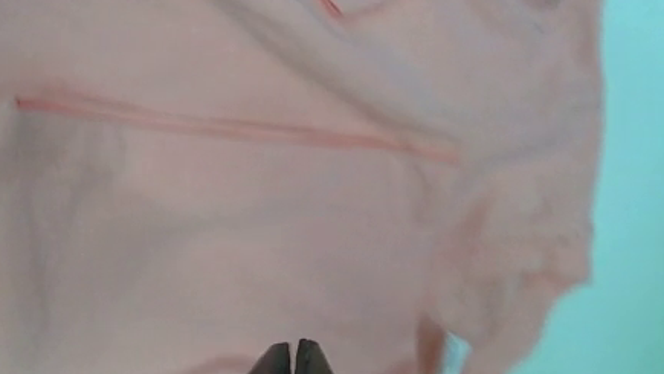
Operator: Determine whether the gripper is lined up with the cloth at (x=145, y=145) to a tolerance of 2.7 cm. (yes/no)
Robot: No.
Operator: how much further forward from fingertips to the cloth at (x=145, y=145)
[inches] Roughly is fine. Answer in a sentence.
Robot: The forward distance from the fingertips along the gripper's axis to the cloth at (x=145, y=145) is 4 in.
